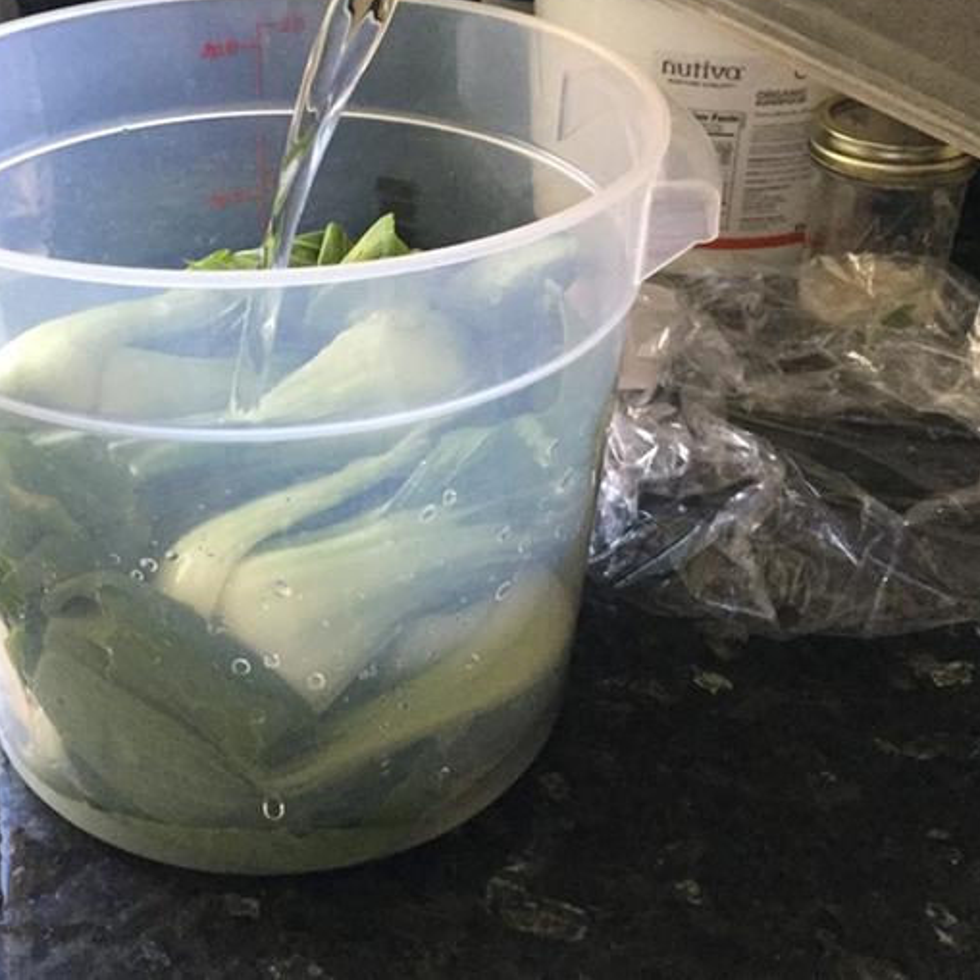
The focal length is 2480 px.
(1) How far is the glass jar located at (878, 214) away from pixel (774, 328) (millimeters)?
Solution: 77 millimeters.
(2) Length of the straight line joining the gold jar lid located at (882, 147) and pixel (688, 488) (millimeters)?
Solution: 206 millimeters.
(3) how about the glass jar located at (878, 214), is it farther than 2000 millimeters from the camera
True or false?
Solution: False.
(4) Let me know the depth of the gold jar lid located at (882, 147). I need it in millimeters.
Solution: 1198 millimeters.
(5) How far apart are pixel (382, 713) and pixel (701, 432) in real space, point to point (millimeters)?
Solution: 269 millimeters.
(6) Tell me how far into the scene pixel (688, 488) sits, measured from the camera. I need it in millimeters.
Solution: 1119 millimeters.
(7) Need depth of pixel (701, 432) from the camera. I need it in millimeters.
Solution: 1137 millimeters.
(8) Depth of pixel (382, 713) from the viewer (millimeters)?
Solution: 936 millimeters.
